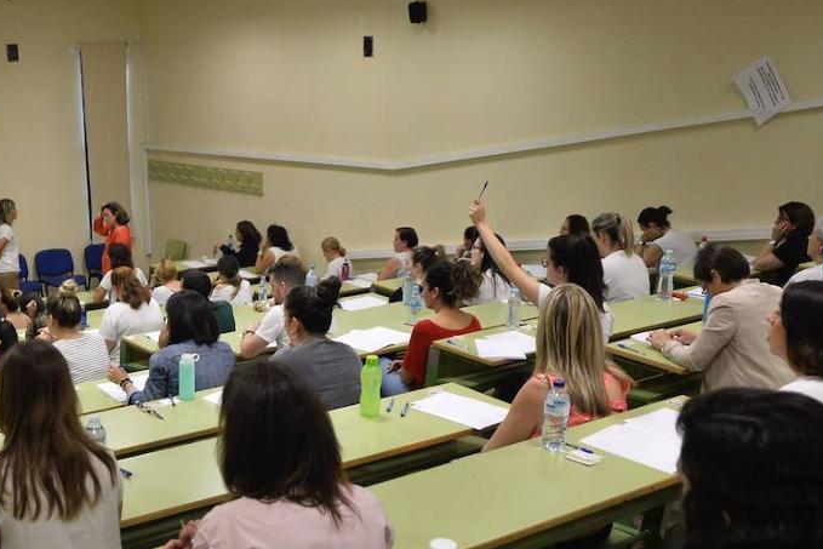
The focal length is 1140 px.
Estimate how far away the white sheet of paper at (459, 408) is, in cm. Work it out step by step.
Edges: (418, 399), (500, 422)
True size ≈ 33.5 cm
Apparent size = √((500 − 418)² + (422 − 399)²) = 85 px
Depth = focal length × true size / apparent size = 1140 × 33.5 / 85 = 449.3 cm
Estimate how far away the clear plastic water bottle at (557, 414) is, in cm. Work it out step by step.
Edges: (560, 378), (552, 452)
True size ≈ 24.2 cm
Apparent size = √((560 − 552)² + (452 − 378)²) = 74 px
Depth = focal length × true size / apparent size = 1140 × 24.2 / 74 = 372.8 cm
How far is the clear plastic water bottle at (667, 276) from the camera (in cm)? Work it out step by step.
Edges: (668, 253), (666, 298)
True size ≈ 27.9 cm
Apparent size = √((668 − 666)² + (298 − 253)²) = 45 px
Depth = focal length × true size / apparent size = 1140 × 27.9 / 45 = 706.8 cm
